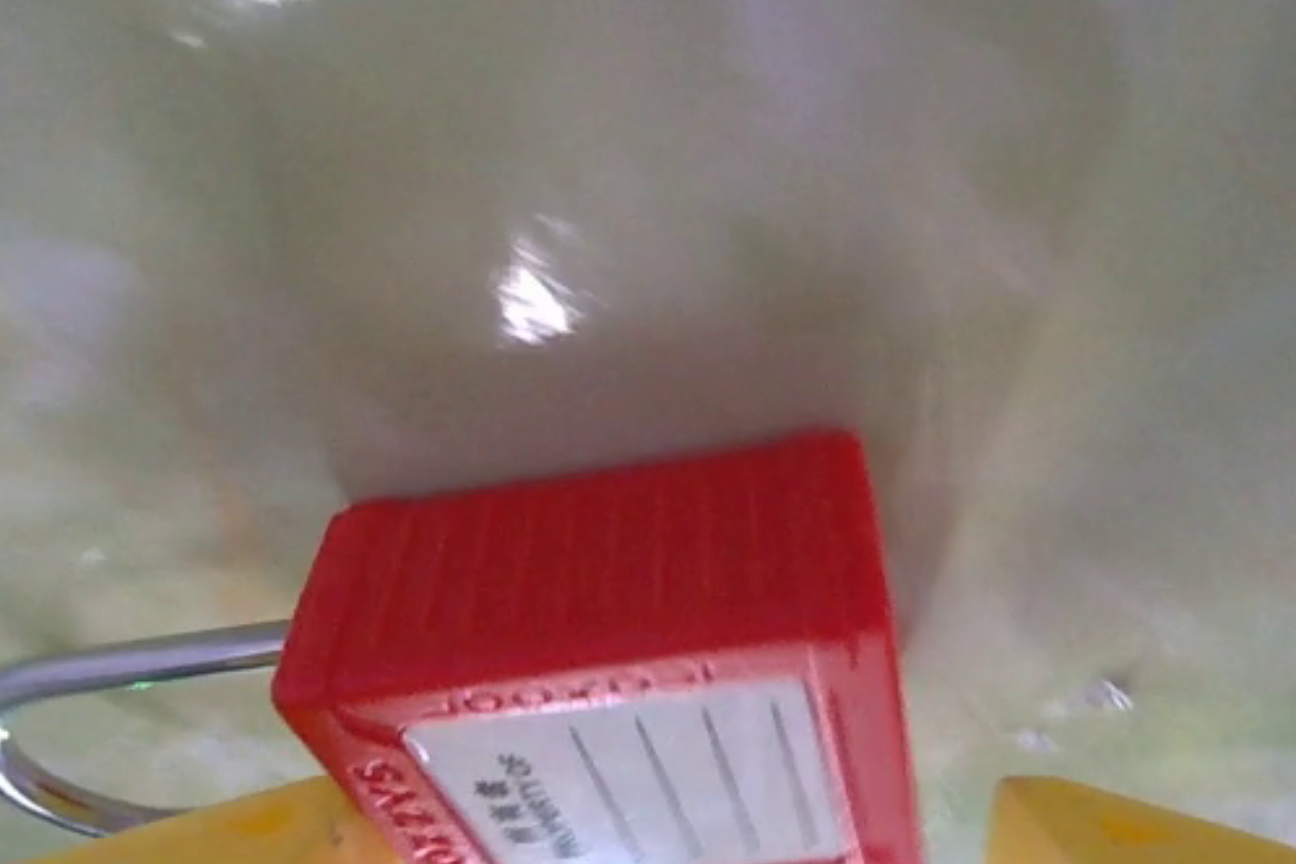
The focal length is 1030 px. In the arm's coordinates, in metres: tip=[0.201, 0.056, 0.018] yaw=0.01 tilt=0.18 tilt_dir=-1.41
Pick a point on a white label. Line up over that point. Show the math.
White label: at (703, 779)
Spot straight below the gripper: (688, 761)
Gap right in the image ≈ 0.000 m
Gap up in the image ≈ 0.012 m
Image right, in the arm's axes = (cos(yaw), sin(yaw)) = (cos(0.01), sin(0.01)) = (1.000, 0.010)
Image up, in the arm's axes = (-sin(yaw), cos(yaw)) = (-0.010, 1.000)
Move = gap right × image right + gap up × image up = 0.000 × (1.000, 0.010) + 0.012 × (-0.010, 1.000) = (0.000, 0.012) m
New position = tip + move = (0.201, 0.056) + (0.000, 0.012) = (0.201, 0.068) m
Length of the move = √(0.000² + 0.012²) = 0.012 m
Lined up before moving (within 0.02 m)? 0.012 < 0.02, so yes
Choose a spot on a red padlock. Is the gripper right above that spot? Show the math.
Red padlock: at (610, 688)
Spot straight below the gripper: (688, 761)
Gap right in the image ≈ -0.006 m
Gap up in the image ≈ 0.024 m
Image right, in the arm's axes = (cos(yaw), sin(yaw)) = (cos(0.01), sin(0.01)) = (1.000, 0.010)
Image up, in the arm's axes = (-sin(yaw), cos(yaw)) = (-0.010, 1.000)
Move = gap right × image right + gap up × image up = -0.006 × (1.000, 0.010) + 0.024 × (-0.010, 1.000) = (-0.006, 0.024) m
New position = tip + move = (0.201, 0.056) + (-0.006, 0.024) = (0.195, 0.080) m
Length of the move = √((-0.006)² + 0.024²) = 0.025 m
Lined up (within 0.02 m)? 0.025 ≥ 0.02, so no
